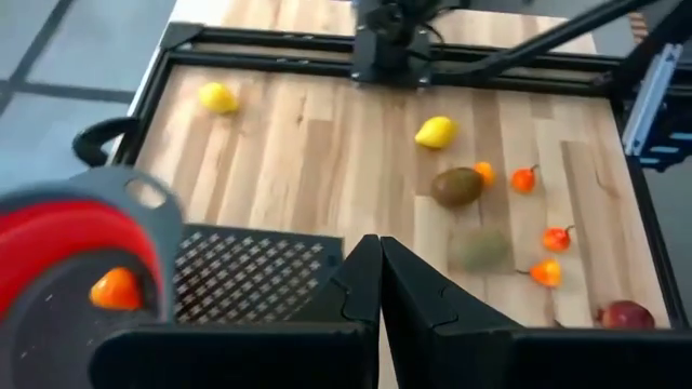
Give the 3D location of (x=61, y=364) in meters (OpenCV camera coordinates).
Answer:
(-0.229, 0.134, 0.276)

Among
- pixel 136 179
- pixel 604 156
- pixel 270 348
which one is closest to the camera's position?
pixel 270 348

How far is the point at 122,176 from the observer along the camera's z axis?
25.6 cm

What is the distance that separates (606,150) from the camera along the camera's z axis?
527 mm

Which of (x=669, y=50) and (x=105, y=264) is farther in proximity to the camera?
(x=669, y=50)

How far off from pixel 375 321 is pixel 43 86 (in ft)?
7.300

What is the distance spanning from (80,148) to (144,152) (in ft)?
0.253

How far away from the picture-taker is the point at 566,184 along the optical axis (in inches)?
19.77

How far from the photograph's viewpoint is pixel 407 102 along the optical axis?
0.559 m

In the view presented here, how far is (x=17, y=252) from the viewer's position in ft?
0.893

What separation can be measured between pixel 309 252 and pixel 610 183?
1.512 ft

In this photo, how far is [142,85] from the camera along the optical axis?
0.550 meters

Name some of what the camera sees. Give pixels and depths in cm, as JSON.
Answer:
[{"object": "red bowl", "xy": [66, 259], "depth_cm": 29.8}]

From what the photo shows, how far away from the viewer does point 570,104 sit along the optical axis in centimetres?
56.2

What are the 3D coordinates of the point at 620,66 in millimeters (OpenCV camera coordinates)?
(410, -198, 523)

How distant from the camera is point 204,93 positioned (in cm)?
51.6

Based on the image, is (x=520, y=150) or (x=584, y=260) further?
(x=520, y=150)

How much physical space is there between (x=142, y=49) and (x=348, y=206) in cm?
181.4
